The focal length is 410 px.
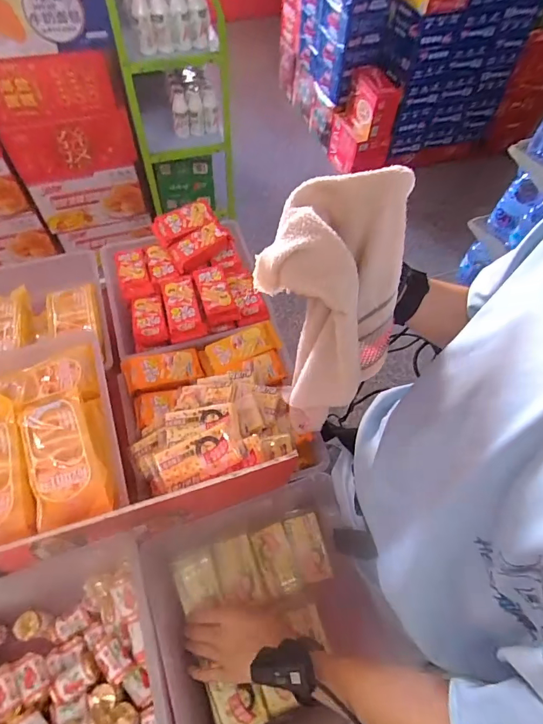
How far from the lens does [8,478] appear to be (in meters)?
0.490

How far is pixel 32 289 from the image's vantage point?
0.866 m

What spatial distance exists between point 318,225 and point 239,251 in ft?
1.777

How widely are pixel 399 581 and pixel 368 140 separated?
6.568 ft

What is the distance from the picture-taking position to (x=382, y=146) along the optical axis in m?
1.959

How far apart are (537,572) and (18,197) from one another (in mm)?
1758

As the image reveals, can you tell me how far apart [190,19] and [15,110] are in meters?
0.593

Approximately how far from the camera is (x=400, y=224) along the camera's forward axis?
35.4cm

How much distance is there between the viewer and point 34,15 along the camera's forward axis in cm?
106.4

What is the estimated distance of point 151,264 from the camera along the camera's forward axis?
2.749 feet

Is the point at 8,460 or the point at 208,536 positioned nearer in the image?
the point at 8,460

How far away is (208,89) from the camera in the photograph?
1300 millimetres

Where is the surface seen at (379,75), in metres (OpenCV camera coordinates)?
(0.488, -1.298, 1.871)

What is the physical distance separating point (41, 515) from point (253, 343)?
1.329ft

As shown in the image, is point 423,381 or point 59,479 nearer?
point 423,381

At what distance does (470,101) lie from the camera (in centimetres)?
180.0

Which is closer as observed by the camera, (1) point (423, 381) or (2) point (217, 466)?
(1) point (423, 381)

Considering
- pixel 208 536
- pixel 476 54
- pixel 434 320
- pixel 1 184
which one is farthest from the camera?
pixel 476 54

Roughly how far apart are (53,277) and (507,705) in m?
0.953

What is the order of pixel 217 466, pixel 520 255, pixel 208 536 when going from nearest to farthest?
pixel 520 255
pixel 217 466
pixel 208 536

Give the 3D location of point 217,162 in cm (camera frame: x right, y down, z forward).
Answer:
(-20.7, -76.0, 157.9)

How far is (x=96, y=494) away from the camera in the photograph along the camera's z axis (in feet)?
1.594

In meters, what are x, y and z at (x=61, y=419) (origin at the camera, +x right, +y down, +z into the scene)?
(-0.272, 0.075, 0.534)
